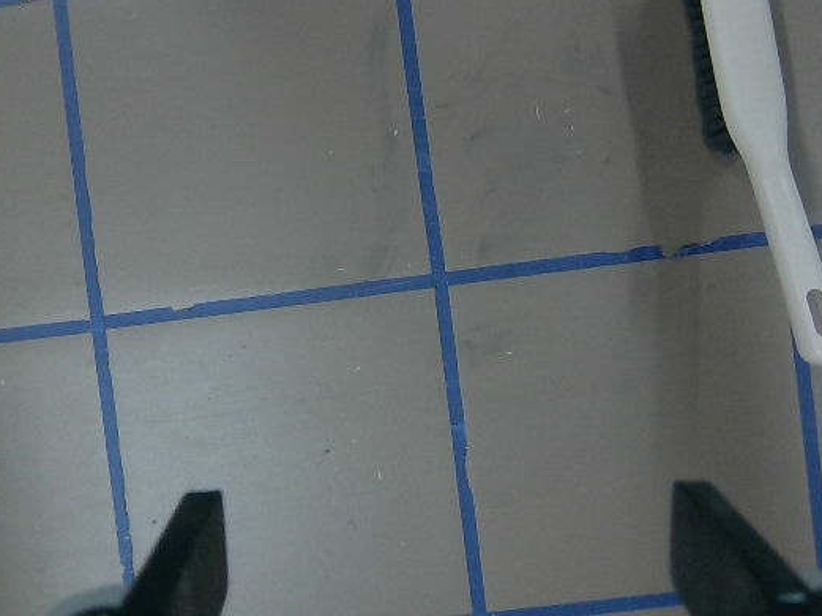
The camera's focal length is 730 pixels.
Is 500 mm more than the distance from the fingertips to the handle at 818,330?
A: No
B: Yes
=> B
